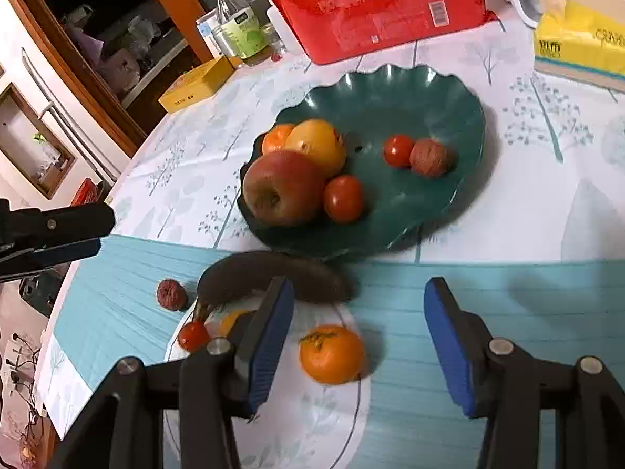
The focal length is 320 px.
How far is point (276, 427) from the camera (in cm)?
17.5
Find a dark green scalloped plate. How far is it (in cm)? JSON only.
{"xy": [416, 103], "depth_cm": 31.3}
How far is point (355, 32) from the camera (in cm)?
41.1
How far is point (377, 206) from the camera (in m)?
0.256
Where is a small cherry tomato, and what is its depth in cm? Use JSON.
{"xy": [344, 193], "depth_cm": 24.2}
